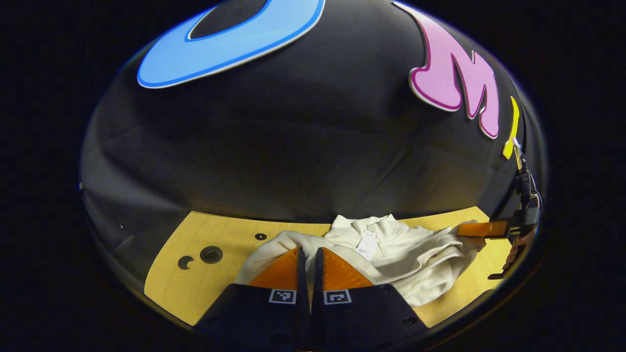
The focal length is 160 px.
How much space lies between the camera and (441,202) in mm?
334

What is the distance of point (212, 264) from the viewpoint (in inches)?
8.87

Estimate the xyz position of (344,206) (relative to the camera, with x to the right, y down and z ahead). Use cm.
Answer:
(6.5, 5.9, 30.8)

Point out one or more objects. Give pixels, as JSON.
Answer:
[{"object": "garment", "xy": [391, 254]}, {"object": "counter", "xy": [205, 283]}]

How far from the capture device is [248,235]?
12.25 inches

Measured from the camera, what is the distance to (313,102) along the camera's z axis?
0.153 m

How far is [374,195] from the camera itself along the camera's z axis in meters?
0.285

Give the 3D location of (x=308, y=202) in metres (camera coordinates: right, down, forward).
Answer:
(-0.006, 0.048, 0.294)

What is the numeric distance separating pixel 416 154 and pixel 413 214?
0.836 feet

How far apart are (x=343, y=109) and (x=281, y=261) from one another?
0.592ft

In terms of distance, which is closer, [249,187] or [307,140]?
[307,140]

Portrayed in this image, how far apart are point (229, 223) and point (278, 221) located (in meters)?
0.123

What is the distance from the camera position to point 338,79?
129 millimetres

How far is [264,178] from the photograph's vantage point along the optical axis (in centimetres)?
23.8

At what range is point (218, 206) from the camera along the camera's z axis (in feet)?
0.985

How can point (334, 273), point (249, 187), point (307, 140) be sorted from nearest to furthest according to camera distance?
point (334, 273) → point (307, 140) → point (249, 187)

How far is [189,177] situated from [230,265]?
209mm

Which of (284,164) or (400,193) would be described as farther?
(400,193)
